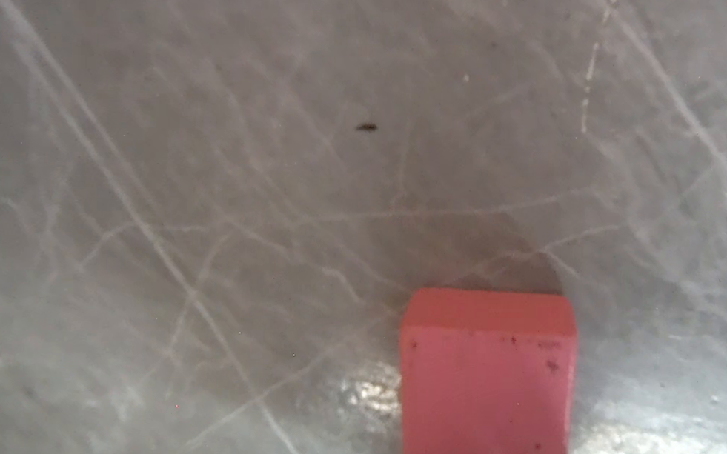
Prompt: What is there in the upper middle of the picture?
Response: It is a tiny dark speck on the surface.

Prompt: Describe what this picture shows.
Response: A pink block with a few dark marks juts in from the bottom edge, over a grey marble-patterned surface with pale veins and a small dark speck.

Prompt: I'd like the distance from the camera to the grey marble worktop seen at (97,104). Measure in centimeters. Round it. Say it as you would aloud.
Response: ten centimetres

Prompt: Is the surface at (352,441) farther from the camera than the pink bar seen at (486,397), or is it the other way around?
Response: the surface at (352,441)

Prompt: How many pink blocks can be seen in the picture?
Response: There is one pink block.

